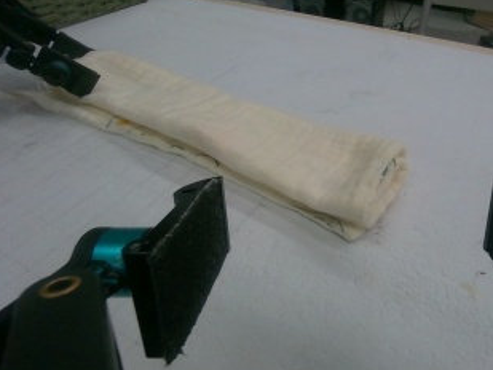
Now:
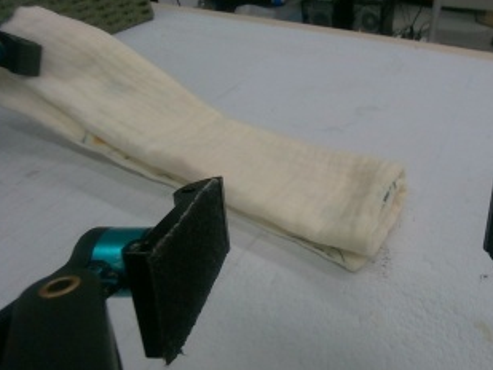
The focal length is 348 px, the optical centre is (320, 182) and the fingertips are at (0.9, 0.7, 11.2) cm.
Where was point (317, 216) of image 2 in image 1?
[318, 186]
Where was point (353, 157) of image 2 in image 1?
[356, 136]
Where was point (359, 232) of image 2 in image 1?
[357, 200]
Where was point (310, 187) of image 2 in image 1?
[314, 160]
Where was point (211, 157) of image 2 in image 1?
[222, 127]
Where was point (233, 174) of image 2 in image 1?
[242, 143]
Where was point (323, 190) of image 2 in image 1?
[325, 164]
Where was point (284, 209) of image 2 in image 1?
[288, 177]
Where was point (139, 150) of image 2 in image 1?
[156, 120]
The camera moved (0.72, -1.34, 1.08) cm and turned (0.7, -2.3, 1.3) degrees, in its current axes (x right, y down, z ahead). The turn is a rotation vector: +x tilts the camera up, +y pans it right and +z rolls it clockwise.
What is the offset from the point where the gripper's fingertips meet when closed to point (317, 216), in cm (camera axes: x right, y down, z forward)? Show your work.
In image 1: (318, 186)
Lens distortion: small
Without the rotation = (318, 186) rotated by (-0.7, 2.3, -1.3) degrees = (332, 190)
Shift in y = 190 - 216 = -26 px
Pixels from centre = 190 - 182 = 8 px
Depth = (focal length · move down - pixels from centre · move ahead) / shift = (348 · (-1.34) - 8 · 1.08) / (-26) = (-466.32 - 8.64) / (-26) = -474.96 / (-26) = 18.3 cm
Right of the camera = (x - centre x) · depth / focal length = (317 - 320) · 18.3 / 348 = -0.2 cm
Down from the camera = (y - centre y) · depth / focal length = (216 - 182) · 18.3 / 348 = 1.8 cm
From the fingertips = (right, down, depth) - fingertips = (-0.2, 1.8, 18.3) - (0.9, 0.7, 11.2) = (-1.1, 1.1, 7.1) cm
Between the fingers? no
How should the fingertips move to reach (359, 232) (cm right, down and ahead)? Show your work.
In image 1: (357, 200)
Lens distortion: small
Without the rotation = (357, 200) rotated by (-0.7, 2.3, -1.3) degrees = (372, 203)
Shift in y = 203 - 232 = -29 px
Pixels from centre = 203 - 182 = 21 px
Depth = (focal length · move down - pixels from centre · move ahead) / shift = (348 · (-1.34) - 21 · 1.08) / (-29) = (-466.32 - 22.68) / (-29) = -489 / (-29) = 16.9 cm
Right of the camera = (x - centre x) · depth / focal length = (359 - 320) · 16.9 / 348 = 1.9 cm
Down from the camera = (y - centre y) · depth / focal length = (232 - 182) · 16.9 / 348 = 2.4 cm
From the fingertips = (right, down, depth) - fingertips = (1.9, 2.4, 16.9) - (0.9, 0.7, 11.2) = (1.0, 1.7, 5.7) cm
Between the fingers? no
